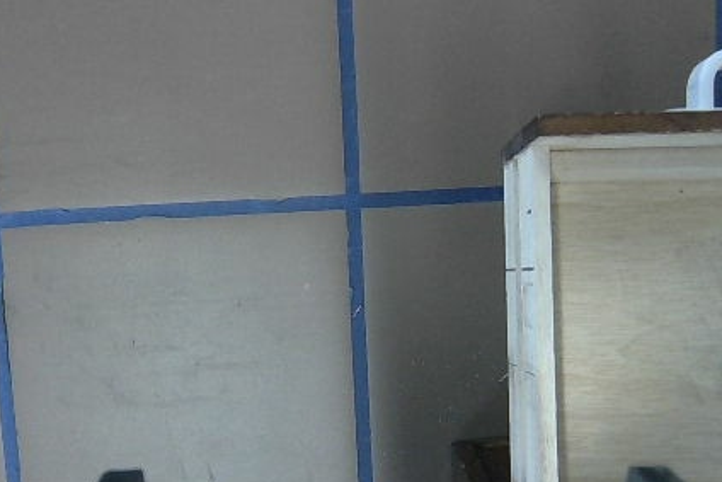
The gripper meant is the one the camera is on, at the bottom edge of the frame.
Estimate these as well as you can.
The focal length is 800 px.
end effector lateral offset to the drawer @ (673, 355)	16 cm to the right
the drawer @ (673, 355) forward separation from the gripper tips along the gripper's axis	25 cm
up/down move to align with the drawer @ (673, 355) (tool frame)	5 cm down
